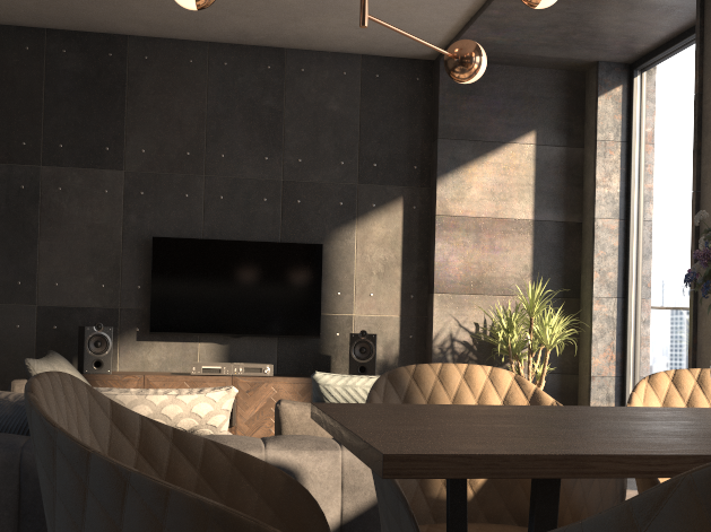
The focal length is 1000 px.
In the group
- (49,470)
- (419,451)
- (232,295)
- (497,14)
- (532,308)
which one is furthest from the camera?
(232,295)

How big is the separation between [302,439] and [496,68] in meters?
5.56

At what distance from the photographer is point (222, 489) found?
5.67 ft

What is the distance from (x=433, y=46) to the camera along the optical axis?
423 centimetres

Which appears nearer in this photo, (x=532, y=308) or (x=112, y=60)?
(x=532, y=308)

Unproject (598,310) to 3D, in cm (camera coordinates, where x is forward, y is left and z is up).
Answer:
(750, -185, -33)

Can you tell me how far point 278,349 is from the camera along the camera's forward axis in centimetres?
764

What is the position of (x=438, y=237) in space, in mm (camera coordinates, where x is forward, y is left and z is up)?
(7682, -637, 216)

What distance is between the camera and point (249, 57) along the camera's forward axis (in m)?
7.74

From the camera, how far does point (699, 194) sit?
5.98 metres

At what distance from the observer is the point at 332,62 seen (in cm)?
783

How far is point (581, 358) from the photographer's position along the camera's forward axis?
774 cm

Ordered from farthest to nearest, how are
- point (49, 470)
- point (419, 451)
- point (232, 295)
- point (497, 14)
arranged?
point (232, 295) → point (497, 14) → point (49, 470) → point (419, 451)

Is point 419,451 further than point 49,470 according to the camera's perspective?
No

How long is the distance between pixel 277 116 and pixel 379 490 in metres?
6.01

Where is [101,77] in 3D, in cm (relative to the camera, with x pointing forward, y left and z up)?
(756, 188, 139)

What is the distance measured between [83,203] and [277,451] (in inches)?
203

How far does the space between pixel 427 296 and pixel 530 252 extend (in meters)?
0.88

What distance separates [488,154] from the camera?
778cm

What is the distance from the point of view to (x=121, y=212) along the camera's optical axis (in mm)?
7524

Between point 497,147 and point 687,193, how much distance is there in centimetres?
164

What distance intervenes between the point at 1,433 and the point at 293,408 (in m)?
0.82

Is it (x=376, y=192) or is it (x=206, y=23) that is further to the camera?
(x=376, y=192)
